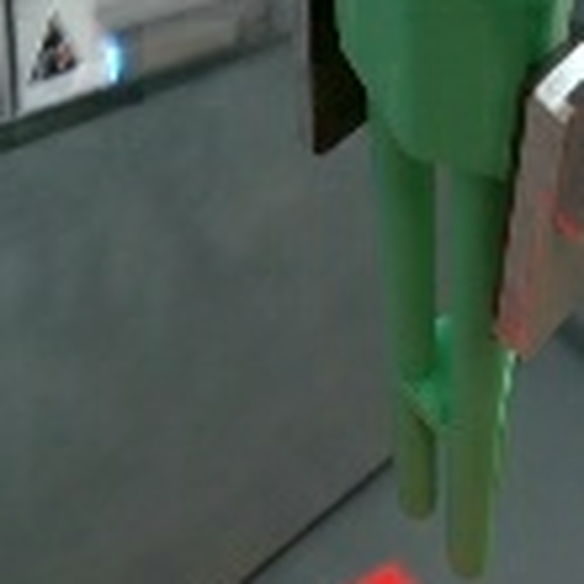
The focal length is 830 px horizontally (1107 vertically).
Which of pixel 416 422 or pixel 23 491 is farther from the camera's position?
pixel 23 491

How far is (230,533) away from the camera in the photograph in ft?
1.533

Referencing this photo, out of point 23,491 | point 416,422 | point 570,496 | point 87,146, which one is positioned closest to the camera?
point 416,422

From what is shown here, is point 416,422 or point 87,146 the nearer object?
point 416,422

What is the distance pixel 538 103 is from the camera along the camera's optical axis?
0.109m

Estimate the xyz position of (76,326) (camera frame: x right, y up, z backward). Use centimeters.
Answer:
(-10.8, -1.4, -43.5)

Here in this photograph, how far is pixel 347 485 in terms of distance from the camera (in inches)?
20.30

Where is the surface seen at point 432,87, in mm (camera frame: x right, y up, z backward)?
(20, 22, -119)

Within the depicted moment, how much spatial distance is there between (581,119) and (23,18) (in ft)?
1.757

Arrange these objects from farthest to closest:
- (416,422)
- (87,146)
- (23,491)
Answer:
(87,146) > (23,491) > (416,422)

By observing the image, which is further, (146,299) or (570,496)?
(570,496)

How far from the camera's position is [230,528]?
468mm

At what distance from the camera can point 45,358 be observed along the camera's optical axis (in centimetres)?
42.4

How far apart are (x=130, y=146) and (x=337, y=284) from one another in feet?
0.469

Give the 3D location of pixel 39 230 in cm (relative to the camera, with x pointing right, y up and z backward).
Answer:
(-12.4, 2.2, -43.2)

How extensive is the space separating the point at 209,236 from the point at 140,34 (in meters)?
0.521

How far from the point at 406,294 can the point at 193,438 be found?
31.5cm

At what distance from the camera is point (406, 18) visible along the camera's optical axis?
11.6cm

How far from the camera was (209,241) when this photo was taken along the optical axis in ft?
1.587

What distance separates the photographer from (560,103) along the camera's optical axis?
0.107 meters

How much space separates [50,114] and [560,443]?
36.5 centimetres

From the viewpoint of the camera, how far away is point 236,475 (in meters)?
0.473
